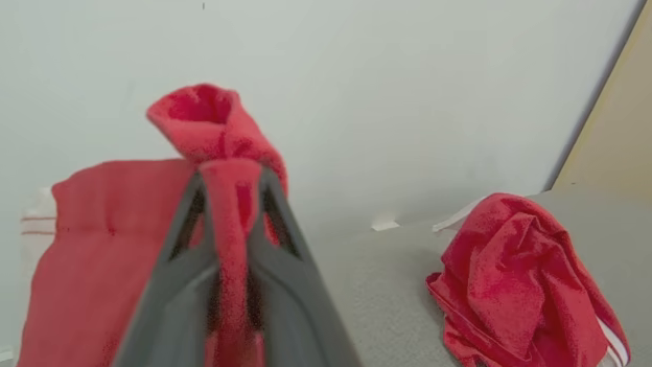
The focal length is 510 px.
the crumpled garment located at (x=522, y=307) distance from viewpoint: 59.2 cm.
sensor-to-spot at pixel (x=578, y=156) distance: 155.6 cm.
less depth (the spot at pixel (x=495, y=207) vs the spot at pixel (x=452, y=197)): The spot at pixel (x=495, y=207).
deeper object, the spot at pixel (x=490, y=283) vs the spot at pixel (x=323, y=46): The spot at pixel (x=323, y=46).
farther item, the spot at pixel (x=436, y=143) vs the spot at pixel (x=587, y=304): The spot at pixel (x=436, y=143).
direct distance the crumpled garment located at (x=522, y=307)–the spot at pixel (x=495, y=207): 10.7 cm.
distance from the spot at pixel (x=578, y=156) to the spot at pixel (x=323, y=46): 102.3 cm.
